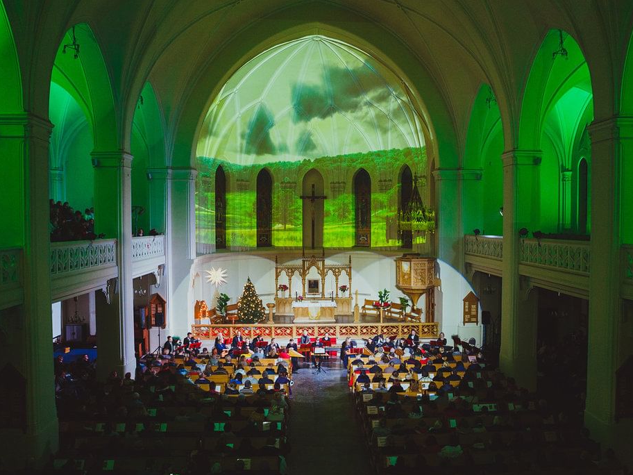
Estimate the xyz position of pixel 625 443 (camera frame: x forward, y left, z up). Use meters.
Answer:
(11.77, -6.71, -4.47)

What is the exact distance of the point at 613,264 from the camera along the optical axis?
11.6 m

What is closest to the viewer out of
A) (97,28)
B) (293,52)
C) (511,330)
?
(97,28)

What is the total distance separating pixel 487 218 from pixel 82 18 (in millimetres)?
19102

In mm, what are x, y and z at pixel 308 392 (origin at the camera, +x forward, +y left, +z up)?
(17904, 258, -5071)

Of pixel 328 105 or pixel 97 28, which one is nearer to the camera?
pixel 97 28

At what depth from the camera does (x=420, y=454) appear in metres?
10.1

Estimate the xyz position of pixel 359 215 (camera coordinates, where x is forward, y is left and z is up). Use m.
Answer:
(30.46, -2.42, 1.22)

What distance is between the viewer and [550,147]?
24215 mm

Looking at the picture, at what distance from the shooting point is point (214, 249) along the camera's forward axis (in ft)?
88.9

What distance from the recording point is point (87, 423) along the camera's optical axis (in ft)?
40.6

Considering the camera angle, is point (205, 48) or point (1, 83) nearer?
point (1, 83)

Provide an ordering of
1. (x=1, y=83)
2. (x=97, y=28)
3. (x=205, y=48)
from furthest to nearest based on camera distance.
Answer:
(x=205, y=48) > (x=97, y=28) > (x=1, y=83)

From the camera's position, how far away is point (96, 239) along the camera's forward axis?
15213mm

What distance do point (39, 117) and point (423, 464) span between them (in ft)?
33.1

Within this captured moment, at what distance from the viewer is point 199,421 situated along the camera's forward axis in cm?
1232

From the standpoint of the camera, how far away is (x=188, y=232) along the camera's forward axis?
2286 cm

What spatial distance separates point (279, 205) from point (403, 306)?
9138mm

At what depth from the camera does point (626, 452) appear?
11763mm

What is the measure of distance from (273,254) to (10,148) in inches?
741

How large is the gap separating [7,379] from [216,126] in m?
17.8

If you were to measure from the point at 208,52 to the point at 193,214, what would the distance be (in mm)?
6586

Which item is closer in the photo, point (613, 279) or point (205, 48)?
point (613, 279)
